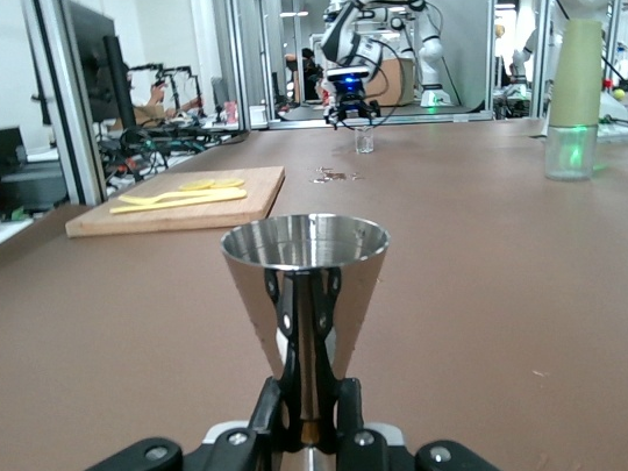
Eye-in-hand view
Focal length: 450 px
1. Is the spot at (108, 112) nearer to the camera than the jigger @ (304, 287), or the other way round?
the jigger @ (304, 287)
2. Which is the more faraway one, the spot at (420, 277) or the spot at (261, 197)?
the spot at (261, 197)
3. If you measured from the camera, would the spot at (363, 271) or the spot at (43, 55) be closer?
the spot at (363, 271)
4. Estimate depth: the spot at (559, 340). A rough figure will do.
11 in
5. is the spot at (444, 329) further away than 6 in from cam
yes
